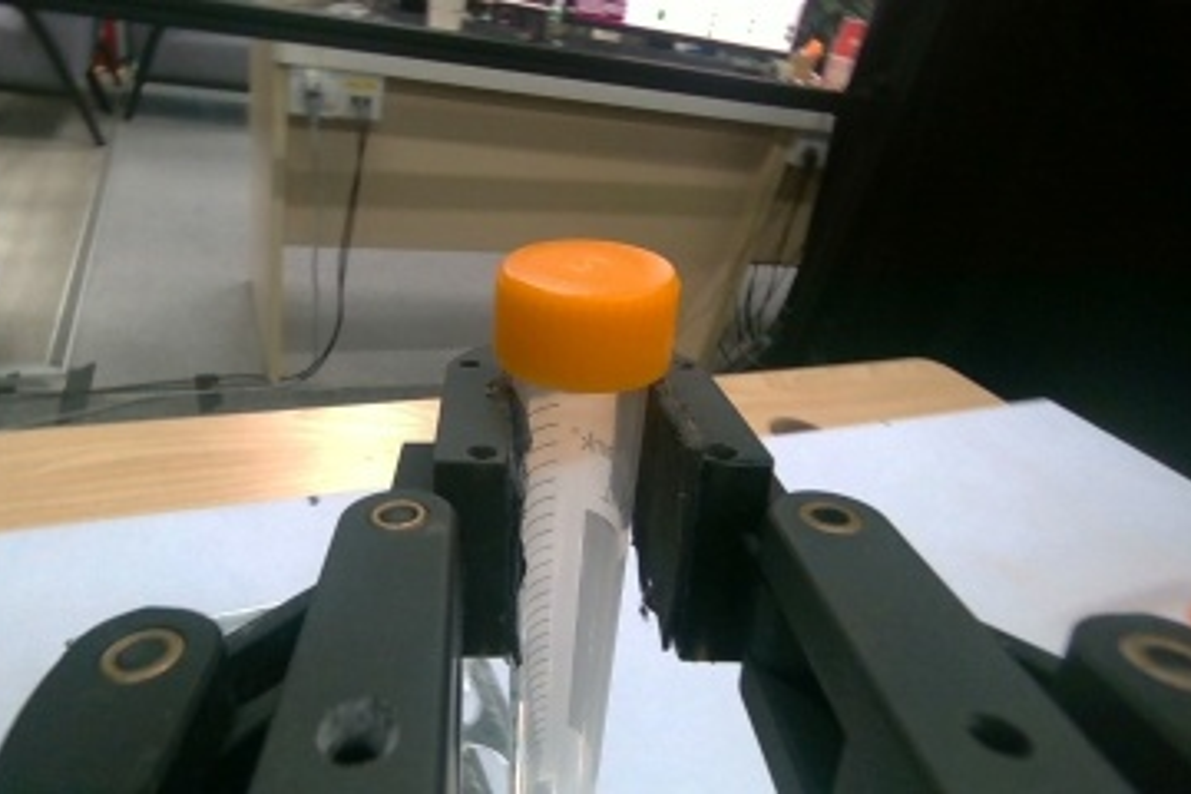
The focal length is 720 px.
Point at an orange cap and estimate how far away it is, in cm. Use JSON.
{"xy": [587, 289], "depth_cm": 8.4}
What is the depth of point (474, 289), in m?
2.23
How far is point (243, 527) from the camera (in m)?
0.32
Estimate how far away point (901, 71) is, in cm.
125.5
